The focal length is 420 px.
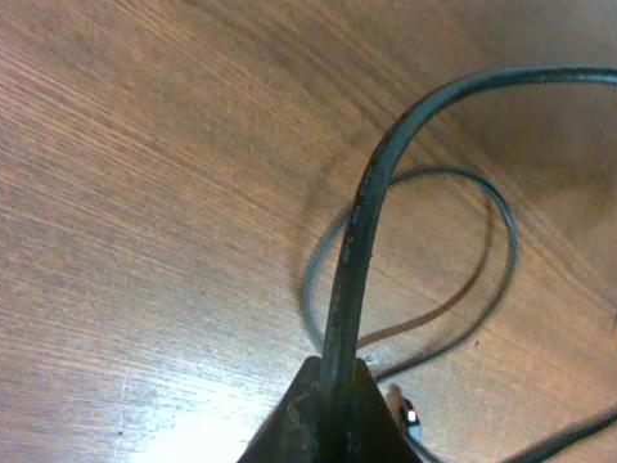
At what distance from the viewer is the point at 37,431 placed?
0.645ft

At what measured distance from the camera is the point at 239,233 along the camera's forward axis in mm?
215

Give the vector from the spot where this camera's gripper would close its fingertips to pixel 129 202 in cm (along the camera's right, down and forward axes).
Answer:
(-8.6, -4.7, 9.6)

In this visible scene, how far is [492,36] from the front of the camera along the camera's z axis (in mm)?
254

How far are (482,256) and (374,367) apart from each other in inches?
4.34

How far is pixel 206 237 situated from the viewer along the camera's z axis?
0.208 meters

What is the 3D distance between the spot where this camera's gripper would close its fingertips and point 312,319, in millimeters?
150

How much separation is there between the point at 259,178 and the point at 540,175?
21.7 cm

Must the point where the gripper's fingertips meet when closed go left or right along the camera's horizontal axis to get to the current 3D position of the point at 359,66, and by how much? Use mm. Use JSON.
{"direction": "right", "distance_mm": 20}

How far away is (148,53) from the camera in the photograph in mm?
181

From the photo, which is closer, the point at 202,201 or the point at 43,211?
the point at 43,211

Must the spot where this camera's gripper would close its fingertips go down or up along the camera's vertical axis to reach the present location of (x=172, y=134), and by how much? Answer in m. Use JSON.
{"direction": "up", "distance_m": 0.077}

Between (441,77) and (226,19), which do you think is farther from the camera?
(441,77)

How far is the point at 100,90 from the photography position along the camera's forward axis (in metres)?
0.177

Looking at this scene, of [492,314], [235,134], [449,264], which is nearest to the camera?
[235,134]

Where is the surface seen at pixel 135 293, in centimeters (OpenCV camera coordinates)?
(-8.0, 2.9, 20.0)

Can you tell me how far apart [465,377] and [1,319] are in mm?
290

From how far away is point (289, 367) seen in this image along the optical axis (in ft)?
0.801

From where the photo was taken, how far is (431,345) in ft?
0.946

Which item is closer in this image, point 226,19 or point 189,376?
point 226,19

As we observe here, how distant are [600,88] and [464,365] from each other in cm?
24.3

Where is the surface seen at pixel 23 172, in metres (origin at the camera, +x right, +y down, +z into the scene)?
(-0.112, -0.023, 0.173)

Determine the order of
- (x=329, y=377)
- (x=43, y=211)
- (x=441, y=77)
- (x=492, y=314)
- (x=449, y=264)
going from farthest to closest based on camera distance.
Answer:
(x=492, y=314)
(x=449, y=264)
(x=441, y=77)
(x=43, y=211)
(x=329, y=377)

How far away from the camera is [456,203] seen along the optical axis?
270 millimetres

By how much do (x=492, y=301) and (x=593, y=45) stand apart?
208 millimetres

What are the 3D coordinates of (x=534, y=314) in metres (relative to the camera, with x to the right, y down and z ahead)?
(0.188, 0.069, 0.332)

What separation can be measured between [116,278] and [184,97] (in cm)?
8.7
